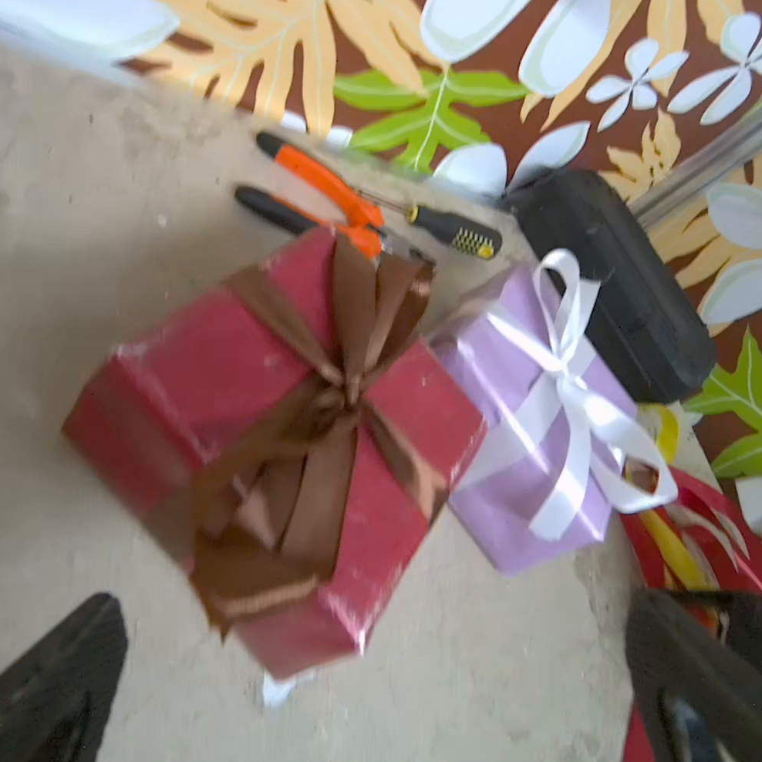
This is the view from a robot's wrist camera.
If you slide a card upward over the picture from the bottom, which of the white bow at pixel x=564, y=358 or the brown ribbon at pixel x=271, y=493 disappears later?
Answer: The white bow
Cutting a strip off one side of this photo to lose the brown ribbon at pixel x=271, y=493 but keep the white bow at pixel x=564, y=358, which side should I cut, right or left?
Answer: Left
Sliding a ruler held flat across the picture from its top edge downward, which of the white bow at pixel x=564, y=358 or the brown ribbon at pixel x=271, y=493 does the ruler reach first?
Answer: The white bow
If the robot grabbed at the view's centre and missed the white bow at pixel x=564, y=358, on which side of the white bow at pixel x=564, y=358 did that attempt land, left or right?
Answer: Left
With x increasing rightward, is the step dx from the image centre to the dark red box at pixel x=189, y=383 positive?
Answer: No
